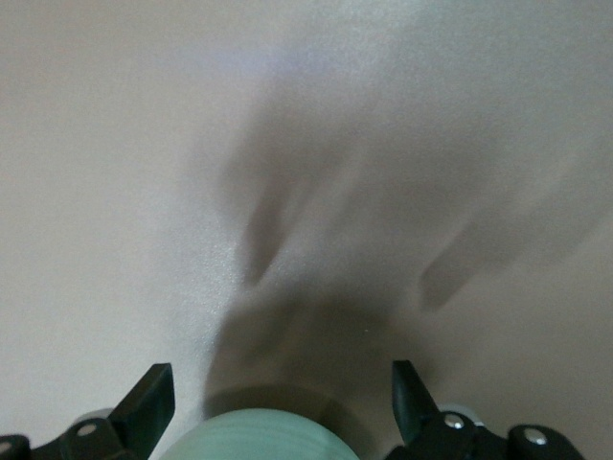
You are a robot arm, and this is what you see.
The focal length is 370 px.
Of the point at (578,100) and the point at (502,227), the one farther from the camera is the point at (502,227).
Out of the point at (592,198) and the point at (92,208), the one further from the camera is the point at (92,208).
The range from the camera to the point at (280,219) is 168 millimetres.
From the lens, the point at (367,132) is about 149 millimetres away.
